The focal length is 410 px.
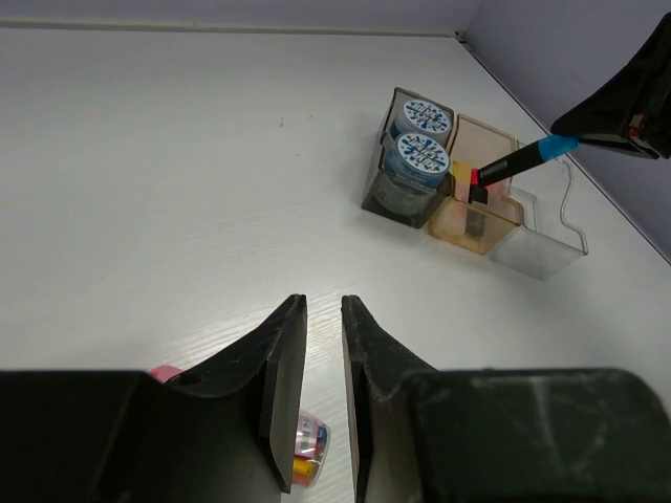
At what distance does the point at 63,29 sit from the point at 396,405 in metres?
0.615

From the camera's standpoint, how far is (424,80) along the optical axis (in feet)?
2.170

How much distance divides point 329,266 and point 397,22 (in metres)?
0.563

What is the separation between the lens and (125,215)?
362mm

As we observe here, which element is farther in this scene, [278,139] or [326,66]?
[326,66]

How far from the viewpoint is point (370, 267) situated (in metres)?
0.411

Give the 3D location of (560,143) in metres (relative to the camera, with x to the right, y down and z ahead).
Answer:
(0.212, -0.109, 0.389)

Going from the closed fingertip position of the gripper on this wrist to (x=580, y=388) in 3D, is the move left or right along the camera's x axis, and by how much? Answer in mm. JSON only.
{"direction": "right", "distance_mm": 25}

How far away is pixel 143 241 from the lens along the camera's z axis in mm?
353

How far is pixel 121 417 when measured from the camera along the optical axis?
0.032 m

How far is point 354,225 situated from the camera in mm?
436

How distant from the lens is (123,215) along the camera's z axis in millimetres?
361

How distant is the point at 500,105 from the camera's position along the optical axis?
2.265 feet

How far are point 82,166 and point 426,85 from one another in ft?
1.657

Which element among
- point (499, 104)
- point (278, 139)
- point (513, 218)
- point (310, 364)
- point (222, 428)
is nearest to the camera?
point (222, 428)

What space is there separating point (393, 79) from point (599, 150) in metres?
0.360

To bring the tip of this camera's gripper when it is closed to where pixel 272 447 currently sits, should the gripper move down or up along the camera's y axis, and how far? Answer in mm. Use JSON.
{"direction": "down", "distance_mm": 20}

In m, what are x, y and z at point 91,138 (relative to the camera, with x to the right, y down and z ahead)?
(-0.242, -0.116, 0.398)

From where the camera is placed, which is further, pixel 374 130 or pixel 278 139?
pixel 374 130

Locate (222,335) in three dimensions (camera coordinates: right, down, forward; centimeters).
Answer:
(-9.2, 6.3, 32.7)

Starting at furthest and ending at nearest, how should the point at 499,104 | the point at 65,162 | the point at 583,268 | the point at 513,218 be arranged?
the point at 499,104, the point at 583,268, the point at 513,218, the point at 65,162

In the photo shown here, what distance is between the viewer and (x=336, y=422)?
31.6 centimetres

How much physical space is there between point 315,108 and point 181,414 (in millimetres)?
532

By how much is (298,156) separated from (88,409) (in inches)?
18.02

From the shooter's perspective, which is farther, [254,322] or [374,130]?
[374,130]

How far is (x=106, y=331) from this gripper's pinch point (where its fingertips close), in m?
0.230

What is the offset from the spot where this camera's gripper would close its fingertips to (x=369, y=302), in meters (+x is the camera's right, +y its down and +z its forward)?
(0.035, 0.026, 0.238)
